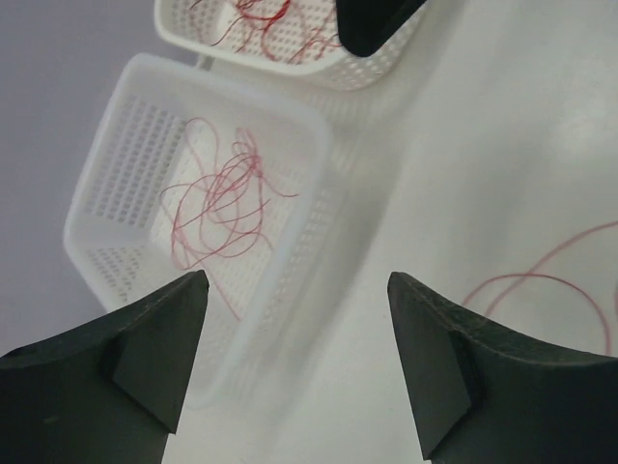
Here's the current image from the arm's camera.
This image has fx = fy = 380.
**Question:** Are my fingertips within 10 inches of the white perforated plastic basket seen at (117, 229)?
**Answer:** No.

